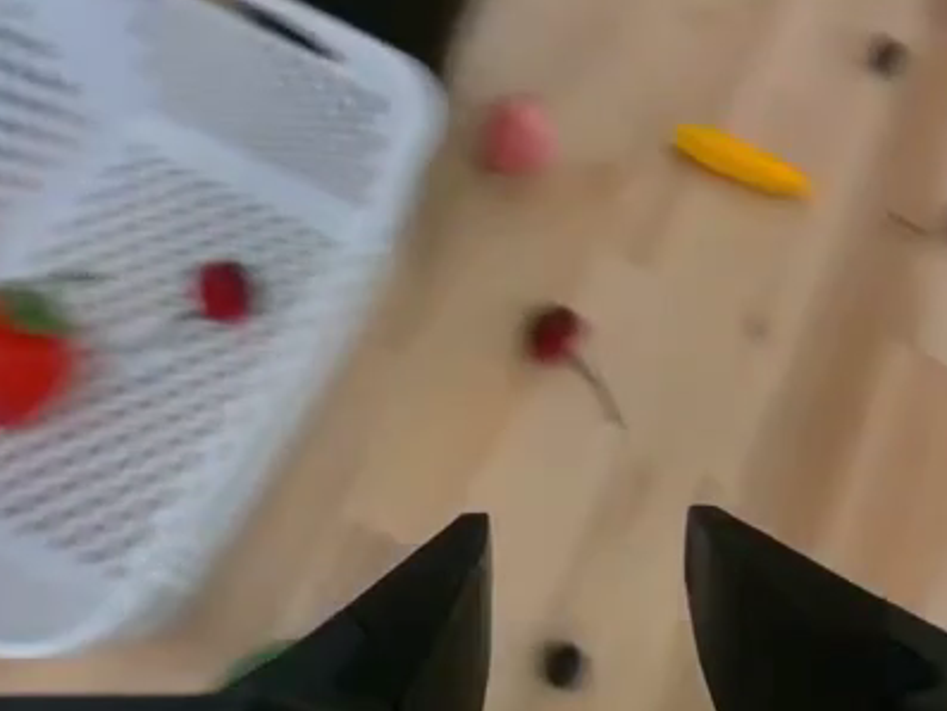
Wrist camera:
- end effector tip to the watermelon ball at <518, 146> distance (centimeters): 24.5
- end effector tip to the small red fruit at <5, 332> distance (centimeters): 21.6
